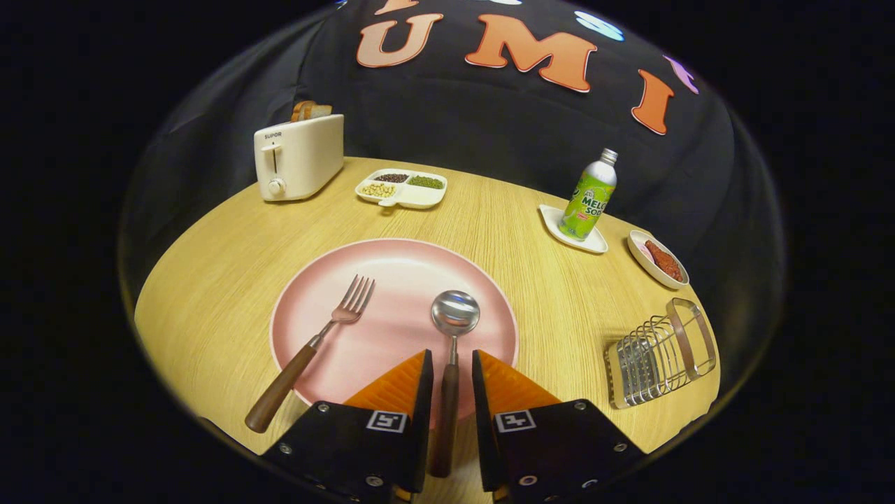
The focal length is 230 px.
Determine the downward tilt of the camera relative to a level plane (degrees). 40°
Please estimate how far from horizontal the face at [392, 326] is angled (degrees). 1°
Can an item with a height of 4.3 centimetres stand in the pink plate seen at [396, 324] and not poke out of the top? Nope
